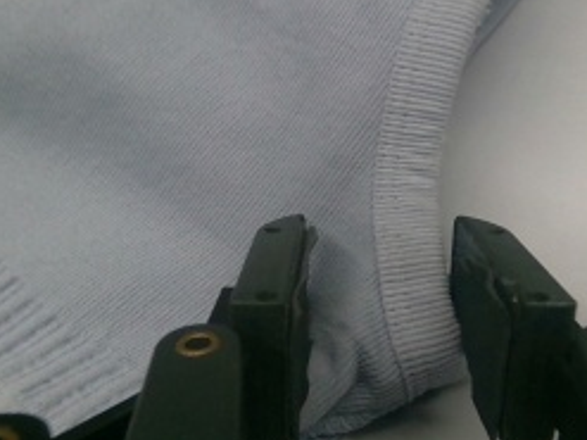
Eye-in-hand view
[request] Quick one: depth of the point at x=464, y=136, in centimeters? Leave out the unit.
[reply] 14.0
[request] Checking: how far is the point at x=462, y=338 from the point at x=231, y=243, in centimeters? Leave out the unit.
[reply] 5.4
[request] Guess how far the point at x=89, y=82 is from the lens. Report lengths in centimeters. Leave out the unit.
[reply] 15.0
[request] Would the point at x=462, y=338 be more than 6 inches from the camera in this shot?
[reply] No
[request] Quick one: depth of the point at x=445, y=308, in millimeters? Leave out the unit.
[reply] 91
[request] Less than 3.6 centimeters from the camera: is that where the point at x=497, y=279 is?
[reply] No
